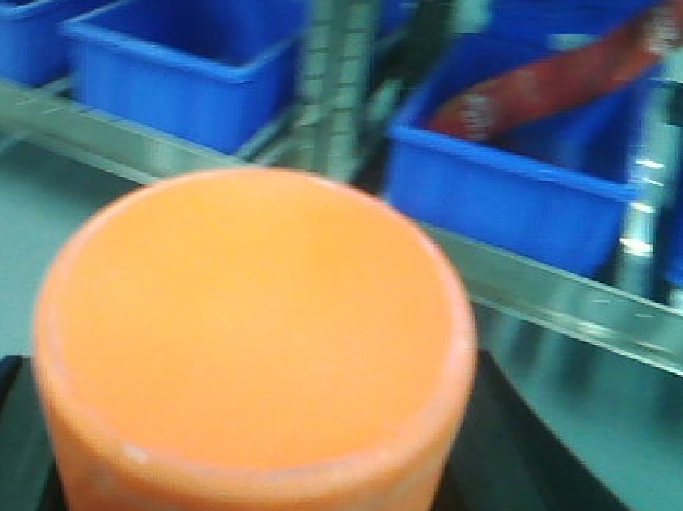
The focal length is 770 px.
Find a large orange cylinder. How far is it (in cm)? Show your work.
Pixel: (252, 360)
Edges: (36, 379), (472, 379)
Size in the image = 472 - 36 = 436 px
True size ≈ 4.8 cm
Depth = focal length · true size / size in the image = 770 · 4.8 / 436 = 8.5 cm
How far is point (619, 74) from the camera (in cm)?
140.7
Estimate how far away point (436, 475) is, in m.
0.09
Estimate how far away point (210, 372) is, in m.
0.09
